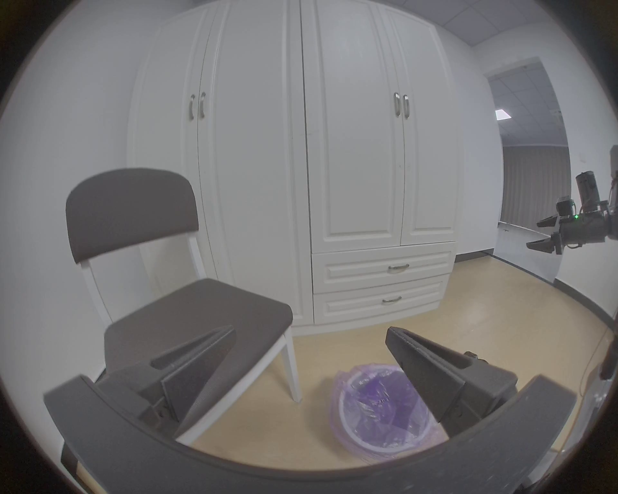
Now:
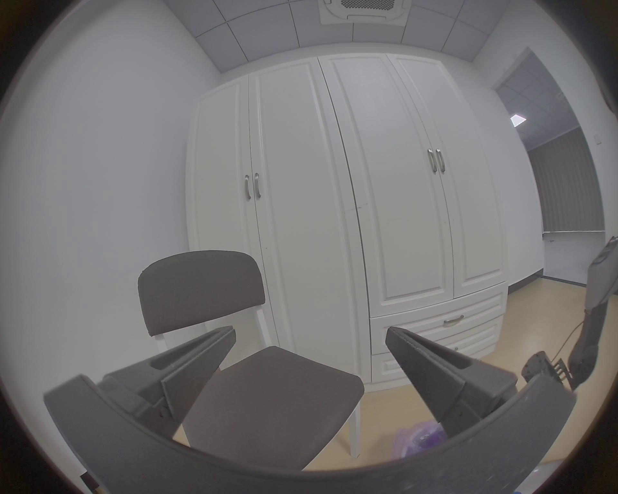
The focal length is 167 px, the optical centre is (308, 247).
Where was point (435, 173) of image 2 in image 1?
[397, 116]
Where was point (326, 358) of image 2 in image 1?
[267, 295]
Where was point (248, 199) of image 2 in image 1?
[191, 119]
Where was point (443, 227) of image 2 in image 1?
[397, 171]
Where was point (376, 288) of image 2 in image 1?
[319, 223]
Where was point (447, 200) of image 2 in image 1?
[406, 146]
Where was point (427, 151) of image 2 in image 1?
[394, 95]
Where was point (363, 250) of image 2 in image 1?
[309, 179]
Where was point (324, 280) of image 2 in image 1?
[265, 209]
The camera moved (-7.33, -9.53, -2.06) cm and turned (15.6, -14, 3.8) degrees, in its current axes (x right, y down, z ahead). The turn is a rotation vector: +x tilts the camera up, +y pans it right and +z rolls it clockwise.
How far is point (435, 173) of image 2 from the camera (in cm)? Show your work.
Match in image 1: (397, 116)
Lens distortion: too large to triangulate
Depth ≈ 56.3 cm
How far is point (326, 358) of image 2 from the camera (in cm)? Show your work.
Match in image 1: (267, 295)
Lens distortion: too large to triangulate
Depth ≈ 65.6 cm
